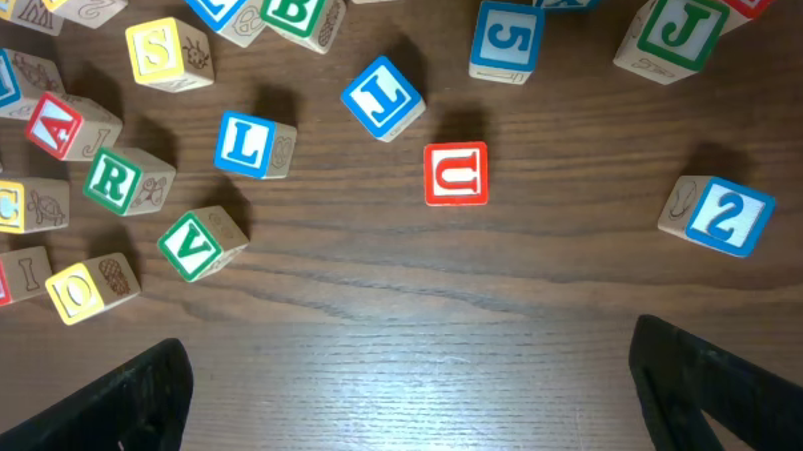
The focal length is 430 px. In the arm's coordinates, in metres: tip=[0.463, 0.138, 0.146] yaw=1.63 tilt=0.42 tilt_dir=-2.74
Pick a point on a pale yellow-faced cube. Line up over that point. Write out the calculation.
Pale yellow-faced cube: at (167, 44)
Spot straight below the gripper: (437, 262)
Gap right in the picture ≈ -0.141 m
Gap up in the picture ≈ 0.117 m
Picture right, in the arm's axes = (cos(yaw), sin(yaw)) = (cos(1.63), sin(1.63)) = (-0.059, 0.998)
Picture up, in the arm's axes = (-sin(yaw), cos(yaw)) = (-0.998, -0.059)
Move = gap right × picture right + gap up × picture up = -0.141 × (-0.059, 0.998) + 0.117 × (-0.998, -0.059) = (-0.108, -0.148) m
Target = tip + move = (0.463, 0.138) + (-0.108, -0.148) = (0.355, -0.010) m
Length of the move = √((-0.108)² + (-0.148)²) = 0.183 m
Lined up to begin with (within 0.02 m)? 0.183 ≥ 0.02, so no
